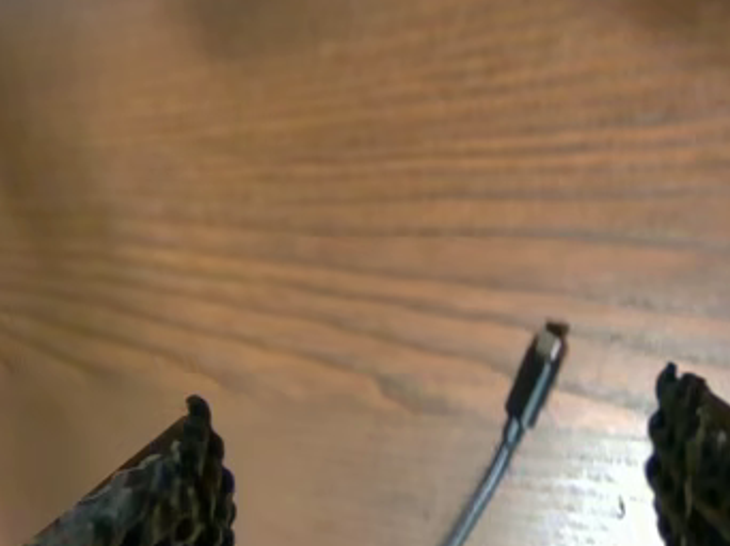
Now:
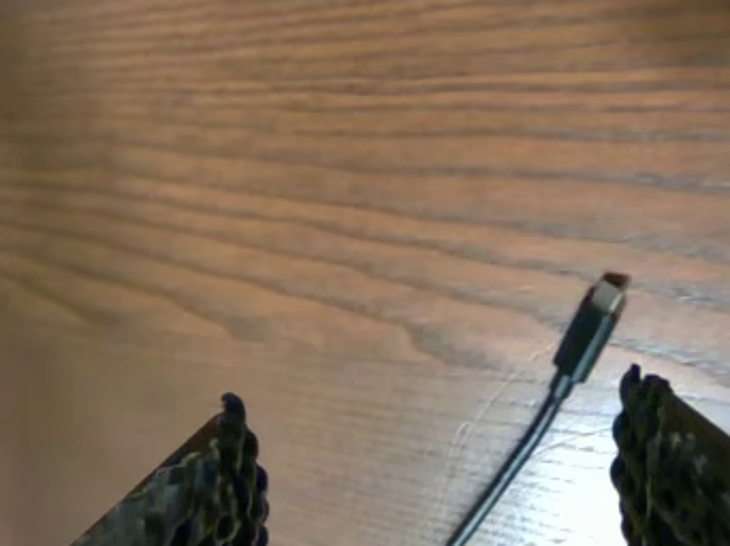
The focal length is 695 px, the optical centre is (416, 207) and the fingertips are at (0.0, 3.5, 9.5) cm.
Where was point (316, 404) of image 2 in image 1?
[300, 452]
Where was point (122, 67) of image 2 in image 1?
[114, 146]
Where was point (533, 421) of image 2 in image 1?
[491, 464]
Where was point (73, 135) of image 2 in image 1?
[74, 209]
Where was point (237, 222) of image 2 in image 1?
[222, 284]
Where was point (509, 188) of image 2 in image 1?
[457, 246]
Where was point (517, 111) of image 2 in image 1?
[460, 176]
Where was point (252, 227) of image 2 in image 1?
[235, 288]
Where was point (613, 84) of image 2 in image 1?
[541, 147]
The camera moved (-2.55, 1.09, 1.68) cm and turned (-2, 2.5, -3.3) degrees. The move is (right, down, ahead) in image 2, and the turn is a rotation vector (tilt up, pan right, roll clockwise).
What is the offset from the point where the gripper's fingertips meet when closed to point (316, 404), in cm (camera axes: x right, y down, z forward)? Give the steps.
Same point in image 1: (300, 452)
Lens distortion: small
Corrected for the turn = (300, 452) rotated by (2, -2.5, 3.3) degrees = (257, 419)
Disparity in x = 257 - 316 = -59 px
Pixels from centre = 257 - 416 = -159 px
Depth = (focal length * move right - pixels from centre * move ahead) / disparity = (695 * (-2.55) - (-159) * 1.68) / (-59) = (-1772.25 - (-267.12)) / (-59) = -1505.13 / (-59) = 25.5 cm
Right of the camera = (x - centre x) * depth / focal length = (316 - 416) * 25.5 / 695 = -3.7 cm
Down from the camera = (y - centre y) * depth / focal length = (404 - 207) * 25.5 / 695 = 7.2 cm
From the fingertips = (right, down, depth) - fingertips = (-3.7, 7.2, 25.5) - (0.0, 3.5, 9.5) = (-3.7, 3.7, 16.0) cm
Between the fingers? no
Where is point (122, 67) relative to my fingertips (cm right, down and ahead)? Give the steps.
Same point in image 1: (114, 146)
Lens distortion: small
Corrected for the turn = (114, 146) rotated by (2, -2.5, 3.3) degrees = (81, 101)
Disparity in x = 81 - 122 = -41 px
Pixels from centre = 81 - 416 = -335 px
Depth = (focal length * move right - pixels from centre * move ahead) / disparity = (695 * (-2.55) - (-335) * 1.68) / (-41) = (-1772.25 - (-562.8)) / (-41) = -1209.45 / (-41) = 29.5 cm
Right of the camera = (x - centre x) * depth / focal length = (122 - 416) * 29.5 / 695 = -12.5 cm
Down from the camera = (y - centre y) * depth / focal length = (67 - 207) * 29.5 / 695 = -5.9 cm
From the fingertips = (right, down, depth) - fingertips = (-12.5, -5.9, 29.5) - (0.0, 3.5, 9.5) = (-12.5, -9.4, 20.0) cm
Between the fingers? no
